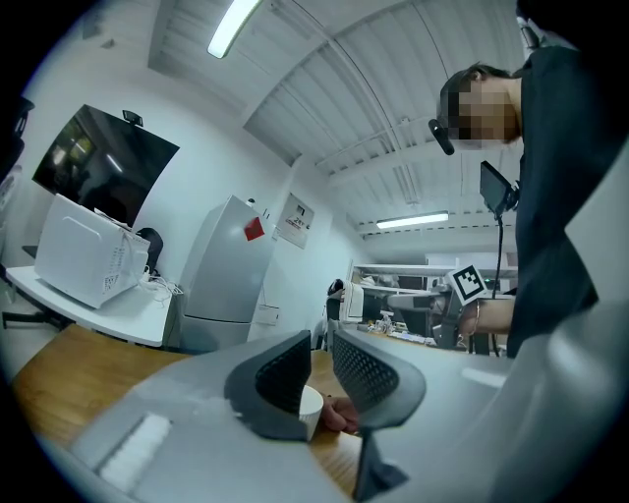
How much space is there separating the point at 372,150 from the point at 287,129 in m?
1.150

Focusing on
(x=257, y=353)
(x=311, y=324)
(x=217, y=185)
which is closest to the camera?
(x=257, y=353)

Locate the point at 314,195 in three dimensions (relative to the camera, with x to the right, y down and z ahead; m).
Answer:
(-0.057, -0.845, 2.030)

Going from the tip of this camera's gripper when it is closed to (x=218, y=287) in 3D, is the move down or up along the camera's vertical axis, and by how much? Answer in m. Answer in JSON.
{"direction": "down", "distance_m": 0.166}

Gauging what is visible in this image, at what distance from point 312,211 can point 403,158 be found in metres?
1.325

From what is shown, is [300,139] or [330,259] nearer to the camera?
[300,139]

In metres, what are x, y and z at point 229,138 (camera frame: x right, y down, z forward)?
(-1.028, -1.351, 1.307)

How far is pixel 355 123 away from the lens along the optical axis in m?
1.325

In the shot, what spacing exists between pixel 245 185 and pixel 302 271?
124.2 centimetres

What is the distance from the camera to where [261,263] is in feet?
3.731

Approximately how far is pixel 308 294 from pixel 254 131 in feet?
7.634

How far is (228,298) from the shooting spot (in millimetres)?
910

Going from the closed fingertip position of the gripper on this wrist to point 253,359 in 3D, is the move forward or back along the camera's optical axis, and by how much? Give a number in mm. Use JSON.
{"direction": "back", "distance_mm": 47}

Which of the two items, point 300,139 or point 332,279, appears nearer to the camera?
point 300,139

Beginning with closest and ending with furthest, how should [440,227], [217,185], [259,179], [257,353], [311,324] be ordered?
1. [257,353]
2. [217,185]
3. [259,179]
4. [311,324]
5. [440,227]

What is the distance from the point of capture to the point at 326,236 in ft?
7.206

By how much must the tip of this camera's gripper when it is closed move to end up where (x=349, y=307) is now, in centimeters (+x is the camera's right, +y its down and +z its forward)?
(29.7, 47.5, 127.0)

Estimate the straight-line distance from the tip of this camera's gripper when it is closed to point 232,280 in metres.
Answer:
1.031

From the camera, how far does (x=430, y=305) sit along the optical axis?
0.212 meters

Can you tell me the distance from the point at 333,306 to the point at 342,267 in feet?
4.734

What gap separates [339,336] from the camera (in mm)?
98

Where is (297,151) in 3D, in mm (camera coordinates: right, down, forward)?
(-306, -1514, 1924)

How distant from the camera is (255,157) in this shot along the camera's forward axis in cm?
156.0

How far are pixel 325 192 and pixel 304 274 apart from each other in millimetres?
1312

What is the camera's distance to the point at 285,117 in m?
1.425

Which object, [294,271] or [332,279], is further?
[332,279]

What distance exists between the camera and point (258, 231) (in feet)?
3.595
